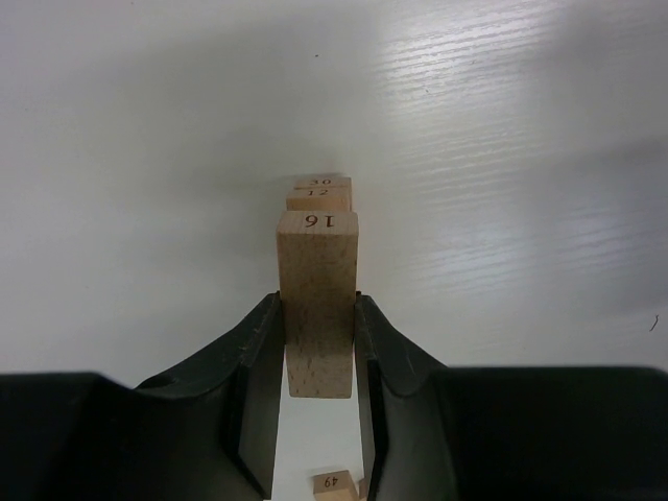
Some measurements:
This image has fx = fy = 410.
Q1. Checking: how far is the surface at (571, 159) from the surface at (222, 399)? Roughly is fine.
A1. About 19 cm.

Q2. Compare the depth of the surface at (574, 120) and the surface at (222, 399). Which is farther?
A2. The surface at (574, 120).

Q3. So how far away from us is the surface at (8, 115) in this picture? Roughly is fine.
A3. About 19 cm.

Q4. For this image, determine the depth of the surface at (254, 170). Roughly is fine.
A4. About 20 cm.

